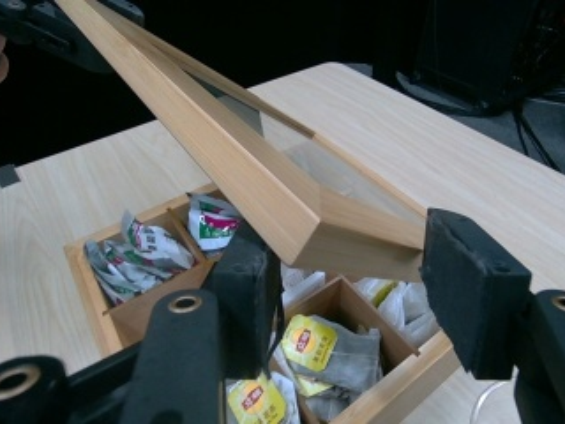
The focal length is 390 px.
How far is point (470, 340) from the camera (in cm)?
7.4
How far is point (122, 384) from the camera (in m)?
0.063
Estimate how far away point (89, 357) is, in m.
0.302
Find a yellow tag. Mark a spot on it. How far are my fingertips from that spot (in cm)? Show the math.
Where the fingertips would meet: at (349, 234), depth ≈ 11.2 cm
Yellow tag: at (309, 338), depth ≈ 24.3 cm
Ahead = object depth − fingertip depth = 24.3 − 11.2 = 13.1 cm
Right of the fingertips ≈ -1.4 cm
Down from the fingertips ≈ 7.4 cm
Total distance = √(ahead² + right² + down²) = √(13.1² + (-1.4)² + 7.4²) = 15.1 cm
